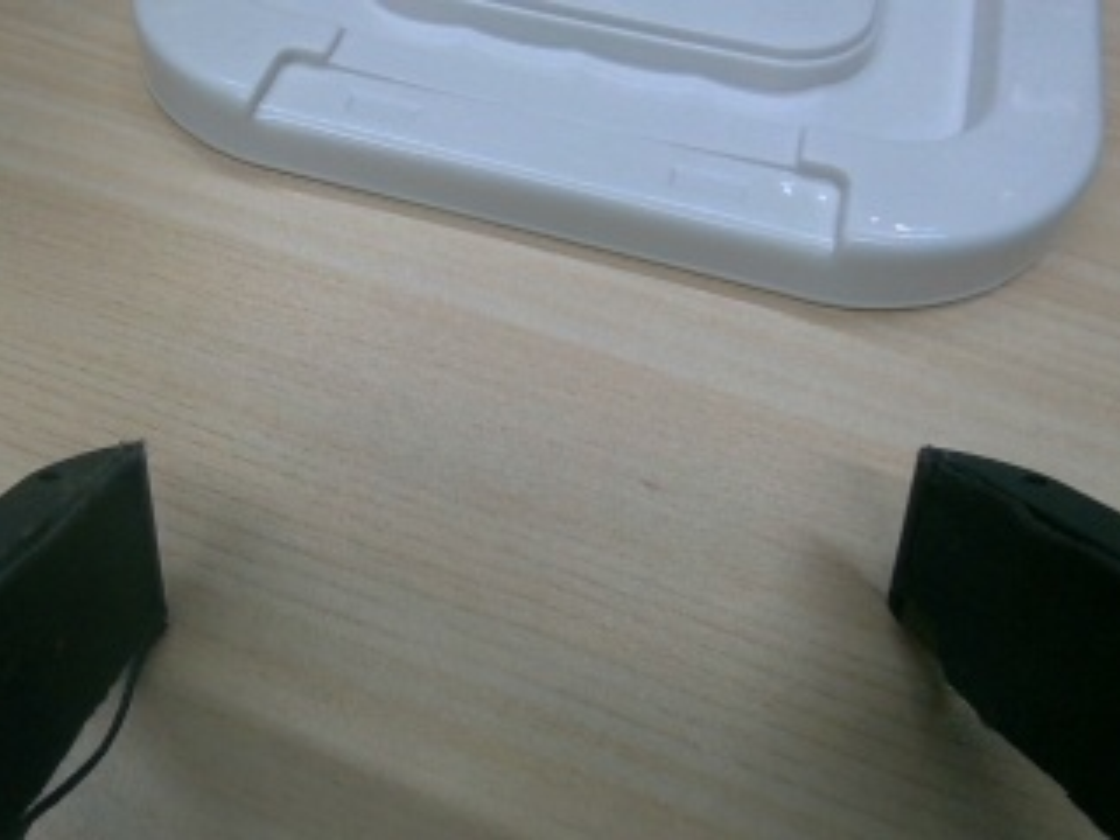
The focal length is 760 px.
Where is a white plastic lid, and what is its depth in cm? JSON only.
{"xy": [827, 148], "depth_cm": 11.7}
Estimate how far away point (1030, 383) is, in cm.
11.1
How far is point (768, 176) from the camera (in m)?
0.12
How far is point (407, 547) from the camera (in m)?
0.10
